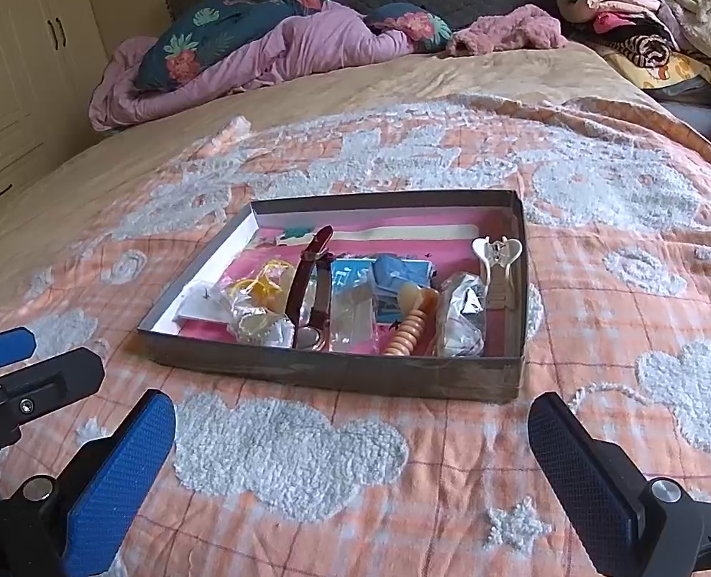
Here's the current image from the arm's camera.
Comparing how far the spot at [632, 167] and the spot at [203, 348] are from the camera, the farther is the spot at [632, 167].
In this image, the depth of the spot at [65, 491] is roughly 7 cm.
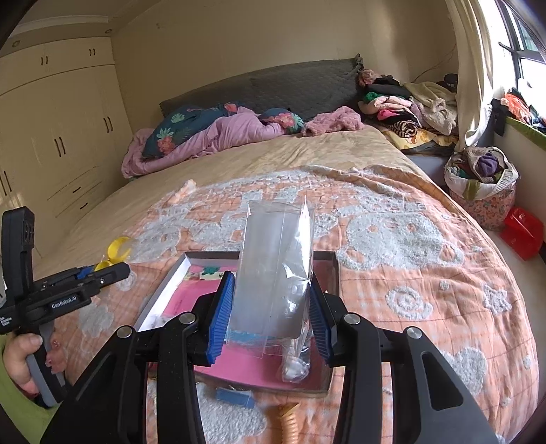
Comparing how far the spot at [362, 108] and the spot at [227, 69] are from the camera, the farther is the spot at [227, 69].
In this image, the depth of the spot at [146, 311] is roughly 30 cm.
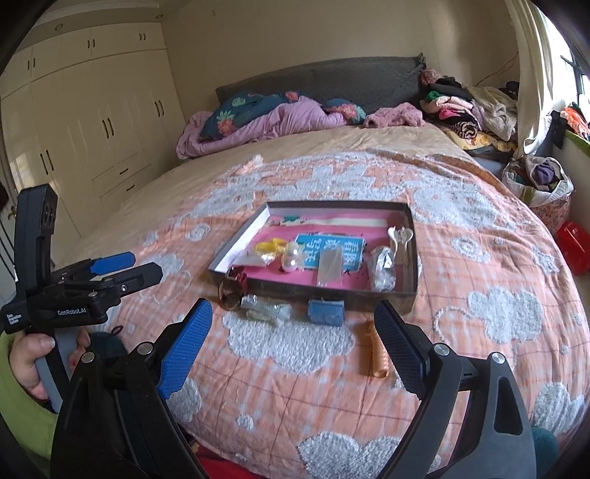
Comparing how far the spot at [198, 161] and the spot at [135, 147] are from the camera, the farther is the spot at [135, 147].
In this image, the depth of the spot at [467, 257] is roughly 28 cm.
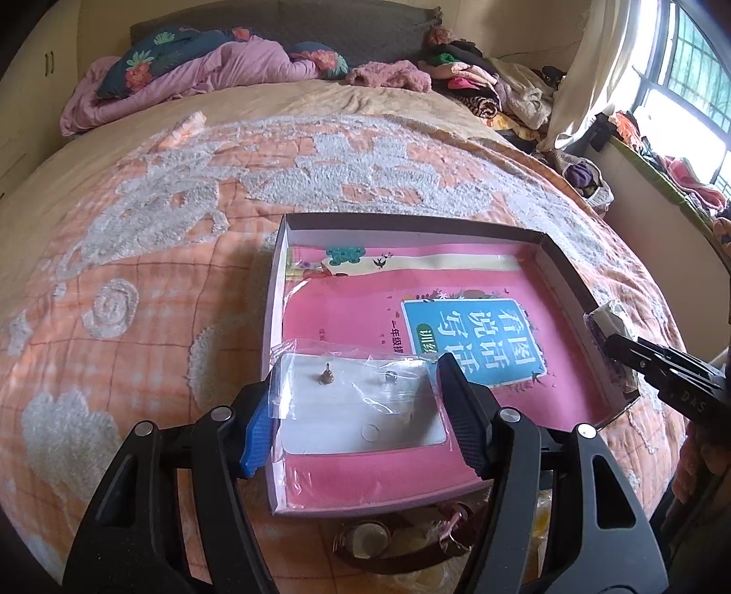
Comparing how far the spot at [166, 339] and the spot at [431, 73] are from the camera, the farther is the spot at [431, 73].
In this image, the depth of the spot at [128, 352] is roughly 16 cm.
